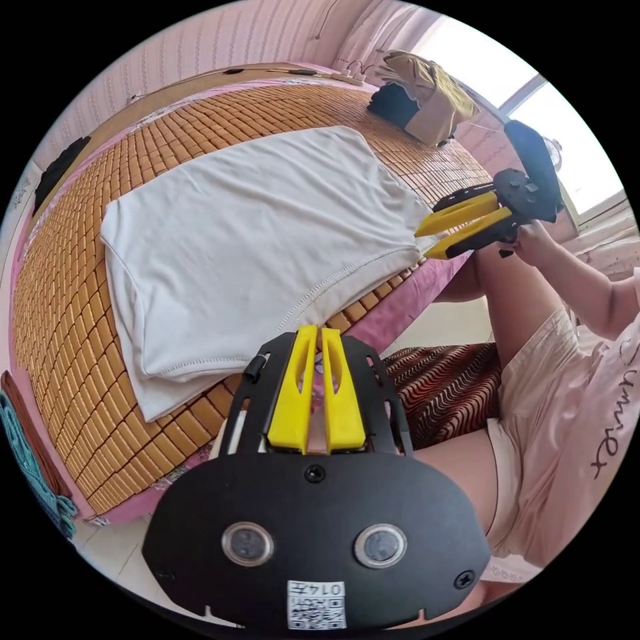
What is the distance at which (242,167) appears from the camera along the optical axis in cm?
23.0

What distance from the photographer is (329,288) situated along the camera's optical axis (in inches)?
9.01

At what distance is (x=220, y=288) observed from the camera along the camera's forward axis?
194 millimetres

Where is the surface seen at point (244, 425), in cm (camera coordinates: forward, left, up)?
(6.3, 3.0, -3.8)

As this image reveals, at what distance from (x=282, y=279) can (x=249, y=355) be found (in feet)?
0.313

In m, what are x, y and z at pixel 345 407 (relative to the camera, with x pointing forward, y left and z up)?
(0.072, -0.009, -0.033)

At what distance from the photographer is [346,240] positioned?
0.810 ft

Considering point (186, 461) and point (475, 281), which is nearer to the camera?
point (186, 461)

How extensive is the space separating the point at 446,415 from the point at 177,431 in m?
0.445

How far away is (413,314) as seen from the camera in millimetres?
282

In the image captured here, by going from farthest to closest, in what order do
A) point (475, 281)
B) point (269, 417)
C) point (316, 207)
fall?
point (475, 281) → point (316, 207) → point (269, 417)

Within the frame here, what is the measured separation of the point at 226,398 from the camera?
0.181 meters

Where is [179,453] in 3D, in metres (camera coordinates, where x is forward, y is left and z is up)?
(0.154, 0.172, -0.152)

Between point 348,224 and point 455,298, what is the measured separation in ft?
1.736

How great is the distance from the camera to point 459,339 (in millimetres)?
1097

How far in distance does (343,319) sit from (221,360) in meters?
0.148

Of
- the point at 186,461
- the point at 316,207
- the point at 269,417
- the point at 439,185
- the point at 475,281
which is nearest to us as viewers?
the point at 269,417

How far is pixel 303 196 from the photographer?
24.4 cm

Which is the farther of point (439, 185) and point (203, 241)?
point (439, 185)

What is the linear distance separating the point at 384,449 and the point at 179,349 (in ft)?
0.688

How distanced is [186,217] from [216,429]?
0.277 metres

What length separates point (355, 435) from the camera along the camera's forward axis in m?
0.062

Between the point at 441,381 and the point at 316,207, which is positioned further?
the point at 441,381
